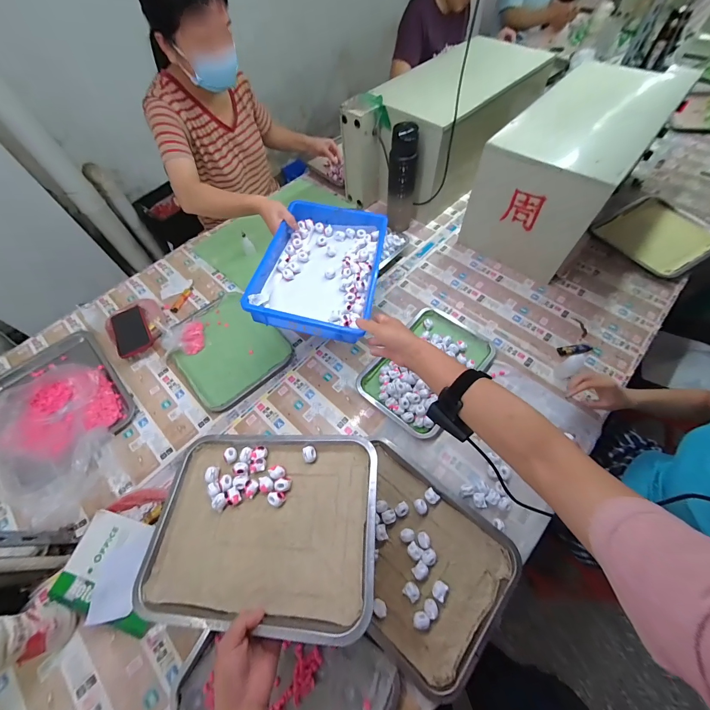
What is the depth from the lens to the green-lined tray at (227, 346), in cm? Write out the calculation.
Opposite edges: (195, 397), (280, 331)
Physical size parallel to the image plane ≈ 27.1 cm
Size in pixels = sqrt((280 - 195)^2 + (397 - 331)^2) = 108 px
Focal length ≈ 300 px
Depth = focal length * physical size / size in pixels = 300 * 27.1 / 108 = 75.3 cm
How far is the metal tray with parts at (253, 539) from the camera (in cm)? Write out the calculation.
Opposite edges: (134, 587), (373, 585)
Physical size parallel to the image plane ≈ 36.8 cm
Size in pixels = sqrt((373 - 134)^2 + (587 - 585)^2) = 239 px
Depth = focal length * physical size / size in pixels = 300 * 36.8 / 239 = 46.2 cm
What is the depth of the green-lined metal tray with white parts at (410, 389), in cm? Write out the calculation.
Opposite edges: (462, 324), (388, 416)
Physical size parallel to the image plane ≈ 28.1 cm
Size in pixels = sqrt((462 - 388)^2 + (416 - 324)^2) = 118 px
Depth = focal length * physical size / size in pixels = 300 * 28.1 / 118 = 71.4 cm
